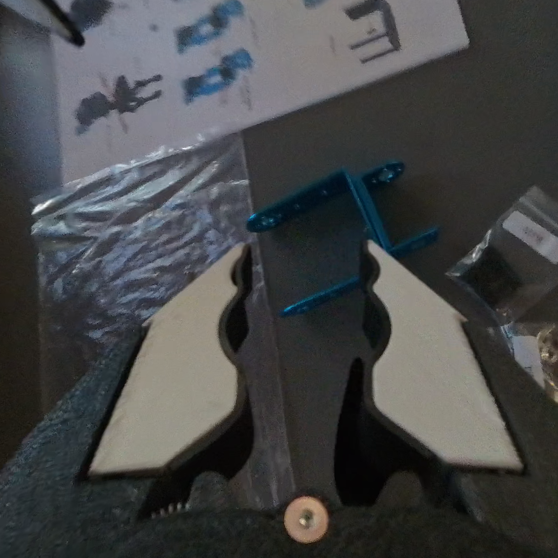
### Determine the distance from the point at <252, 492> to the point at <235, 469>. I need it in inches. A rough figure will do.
Approx. 6 inches

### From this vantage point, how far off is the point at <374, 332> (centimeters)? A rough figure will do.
Approx. 10 centimeters

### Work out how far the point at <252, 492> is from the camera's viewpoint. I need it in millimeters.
Approx. 209 millimeters

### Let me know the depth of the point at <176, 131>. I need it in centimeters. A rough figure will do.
Approx. 26 centimeters

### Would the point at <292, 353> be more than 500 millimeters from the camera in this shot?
No

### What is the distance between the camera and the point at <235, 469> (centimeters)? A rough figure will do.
Approx. 8 centimeters

